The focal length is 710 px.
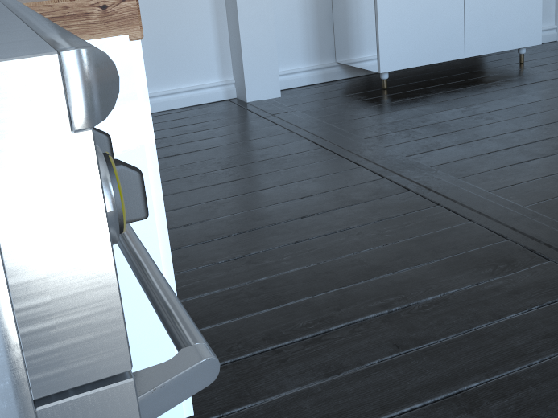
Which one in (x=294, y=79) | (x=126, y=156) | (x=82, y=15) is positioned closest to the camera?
(x=82, y=15)

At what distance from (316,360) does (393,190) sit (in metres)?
1.11

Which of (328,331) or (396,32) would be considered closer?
(328,331)

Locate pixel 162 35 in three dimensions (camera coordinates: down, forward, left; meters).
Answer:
(-1.01, 4.07, 0.68)

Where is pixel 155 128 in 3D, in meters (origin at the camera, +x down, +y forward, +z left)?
(-0.44, 3.82, 0.67)

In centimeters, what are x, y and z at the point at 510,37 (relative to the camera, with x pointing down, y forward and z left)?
(-108, 439, -145)

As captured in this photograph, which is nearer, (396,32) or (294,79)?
(396,32)

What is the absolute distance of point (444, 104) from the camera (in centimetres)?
375

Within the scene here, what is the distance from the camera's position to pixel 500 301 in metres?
1.83

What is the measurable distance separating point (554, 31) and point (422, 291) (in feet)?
13.2

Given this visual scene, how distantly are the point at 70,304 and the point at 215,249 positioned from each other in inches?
75.0

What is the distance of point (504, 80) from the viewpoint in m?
4.15

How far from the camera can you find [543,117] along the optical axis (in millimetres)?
3351

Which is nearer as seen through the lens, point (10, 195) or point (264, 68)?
point (10, 195)

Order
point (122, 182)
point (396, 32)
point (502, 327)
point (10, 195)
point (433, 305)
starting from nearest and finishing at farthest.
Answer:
point (10, 195)
point (122, 182)
point (502, 327)
point (433, 305)
point (396, 32)

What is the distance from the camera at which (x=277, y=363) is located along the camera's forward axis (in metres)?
1.66

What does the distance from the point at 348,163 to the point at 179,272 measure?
108 cm

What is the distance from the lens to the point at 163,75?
4.15 meters

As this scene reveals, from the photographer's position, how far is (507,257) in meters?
2.05

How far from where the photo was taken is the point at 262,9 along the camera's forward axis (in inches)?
160

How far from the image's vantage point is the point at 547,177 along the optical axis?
8.59 ft

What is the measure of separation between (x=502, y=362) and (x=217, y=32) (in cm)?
307

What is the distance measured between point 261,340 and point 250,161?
57.3 inches
